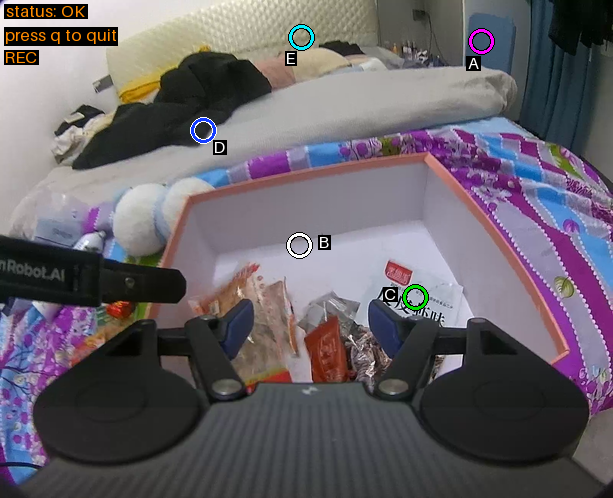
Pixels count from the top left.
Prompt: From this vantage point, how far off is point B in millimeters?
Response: Maybe 428 mm.

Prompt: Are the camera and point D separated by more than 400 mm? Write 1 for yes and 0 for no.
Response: 1

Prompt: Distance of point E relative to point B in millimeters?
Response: Estimated: 1657 mm.

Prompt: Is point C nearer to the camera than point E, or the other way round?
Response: Point C, I think.

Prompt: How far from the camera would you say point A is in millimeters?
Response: 1143 mm from the camera.

